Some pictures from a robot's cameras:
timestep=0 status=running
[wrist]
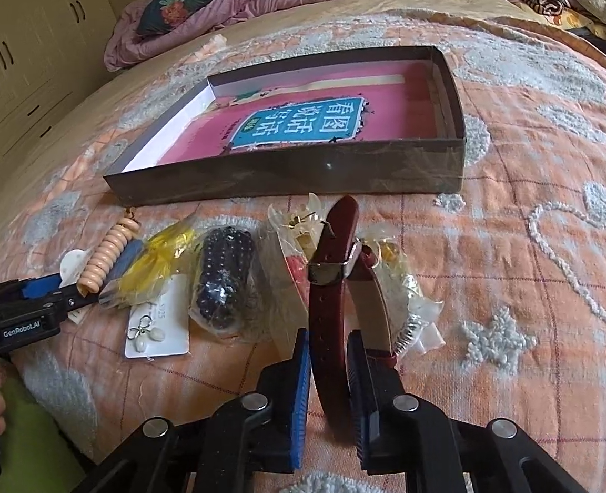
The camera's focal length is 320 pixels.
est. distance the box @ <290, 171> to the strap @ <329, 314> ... 5.1 in
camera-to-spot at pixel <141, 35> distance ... 47.3 in
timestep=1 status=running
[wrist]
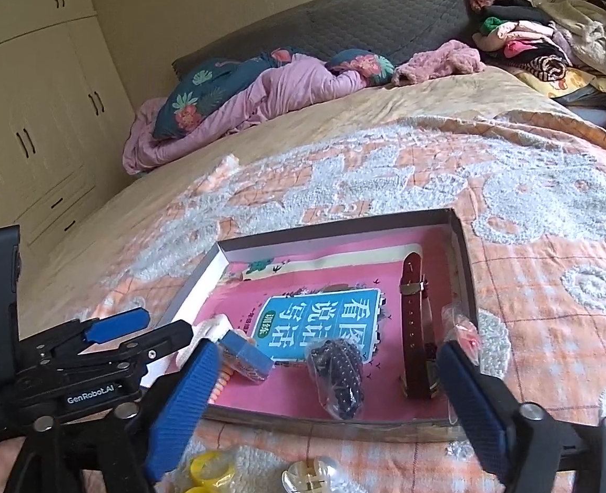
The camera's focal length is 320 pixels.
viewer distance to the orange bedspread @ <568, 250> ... 9.5 in
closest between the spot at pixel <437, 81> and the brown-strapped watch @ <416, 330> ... the brown-strapped watch @ <416, 330>
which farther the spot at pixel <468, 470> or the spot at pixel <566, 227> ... the spot at pixel <566, 227>
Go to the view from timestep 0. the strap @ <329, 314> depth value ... 3.9 in
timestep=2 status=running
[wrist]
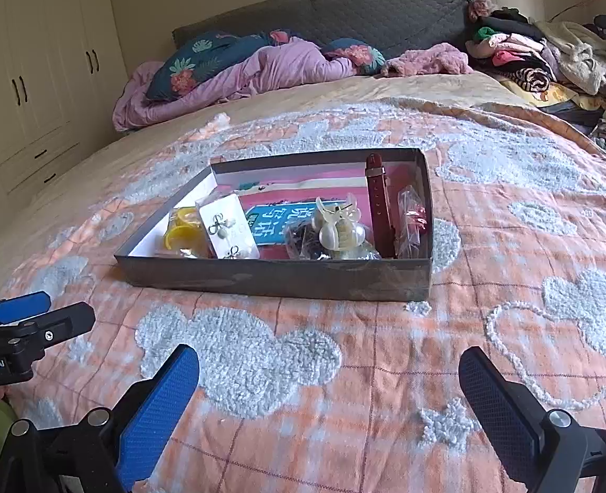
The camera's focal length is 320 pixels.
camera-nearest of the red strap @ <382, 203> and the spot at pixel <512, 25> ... the red strap @ <382, 203>
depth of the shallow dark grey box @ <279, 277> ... 9.7 in
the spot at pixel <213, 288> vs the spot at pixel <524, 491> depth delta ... 7.0 in
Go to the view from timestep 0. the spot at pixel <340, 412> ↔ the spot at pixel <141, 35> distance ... 69.3 in
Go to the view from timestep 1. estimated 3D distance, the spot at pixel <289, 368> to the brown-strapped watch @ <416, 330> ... 4.7 in
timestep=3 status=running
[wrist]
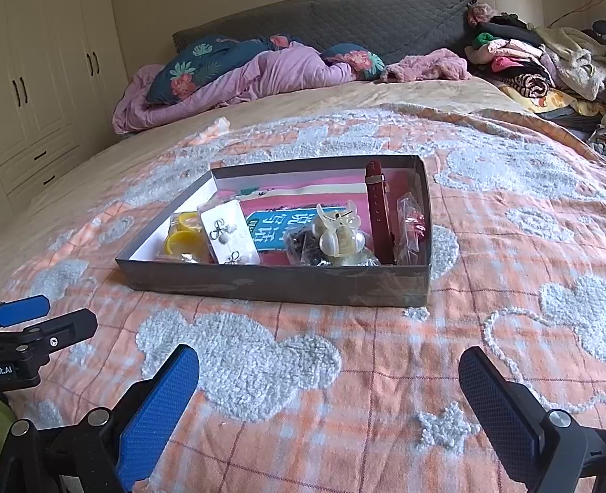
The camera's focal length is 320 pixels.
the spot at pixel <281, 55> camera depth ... 55.6 in
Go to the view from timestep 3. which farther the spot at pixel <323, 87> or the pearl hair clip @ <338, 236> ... the spot at pixel <323, 87>
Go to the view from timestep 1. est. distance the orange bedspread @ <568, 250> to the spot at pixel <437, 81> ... 43.1 in
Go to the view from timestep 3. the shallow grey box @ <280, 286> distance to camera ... 9.9 in
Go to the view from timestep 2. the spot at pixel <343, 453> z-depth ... 5.9 in
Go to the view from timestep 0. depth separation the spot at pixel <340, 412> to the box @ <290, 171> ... 4.1 in
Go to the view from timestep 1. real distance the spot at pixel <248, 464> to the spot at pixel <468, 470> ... 6.2 in
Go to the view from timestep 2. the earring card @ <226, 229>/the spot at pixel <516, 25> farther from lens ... the spot at pixel <516, 25>
